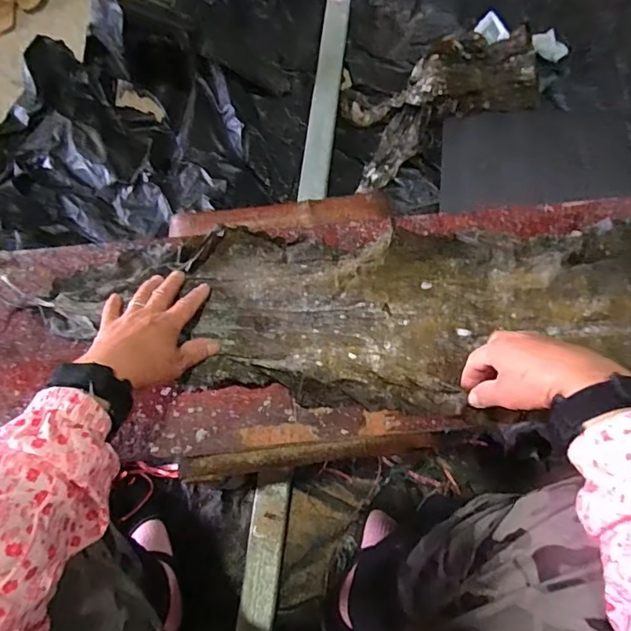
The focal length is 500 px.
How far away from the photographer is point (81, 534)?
0.378 m

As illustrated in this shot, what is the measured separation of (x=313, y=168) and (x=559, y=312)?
0.572m

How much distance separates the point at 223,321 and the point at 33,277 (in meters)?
0.224

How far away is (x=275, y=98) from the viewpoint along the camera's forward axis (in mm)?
1046

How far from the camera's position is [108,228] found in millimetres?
927

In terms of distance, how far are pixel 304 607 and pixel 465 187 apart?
751mm

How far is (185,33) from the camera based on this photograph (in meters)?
0.911

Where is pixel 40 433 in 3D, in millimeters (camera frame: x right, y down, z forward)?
(-188, 81, 335)

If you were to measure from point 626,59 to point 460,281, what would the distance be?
886mm

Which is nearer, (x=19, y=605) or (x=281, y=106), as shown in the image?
(x=19, y=605)

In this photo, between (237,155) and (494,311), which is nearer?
(494,311)

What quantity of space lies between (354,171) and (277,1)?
0.427 meters

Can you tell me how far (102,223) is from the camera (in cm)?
93.0

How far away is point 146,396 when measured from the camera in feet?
1.633

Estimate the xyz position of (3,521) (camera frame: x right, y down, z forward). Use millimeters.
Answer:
(-190, 126, 296)

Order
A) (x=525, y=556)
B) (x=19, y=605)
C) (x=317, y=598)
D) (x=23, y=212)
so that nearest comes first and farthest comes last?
(x=19, y=605)
(x=525, y=556)
(x=317, y=598)
(x=23, y=212)

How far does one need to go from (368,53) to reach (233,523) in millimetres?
963

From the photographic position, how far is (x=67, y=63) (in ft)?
3.285

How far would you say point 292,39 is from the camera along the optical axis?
42.95 inches

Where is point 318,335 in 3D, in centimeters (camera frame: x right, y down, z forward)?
(0.2, 2.1, 51.3)

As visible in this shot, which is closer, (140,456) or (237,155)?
(140,456)

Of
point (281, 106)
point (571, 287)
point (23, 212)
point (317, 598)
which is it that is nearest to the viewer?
point (571, 287)

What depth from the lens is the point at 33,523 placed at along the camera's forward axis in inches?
12.14
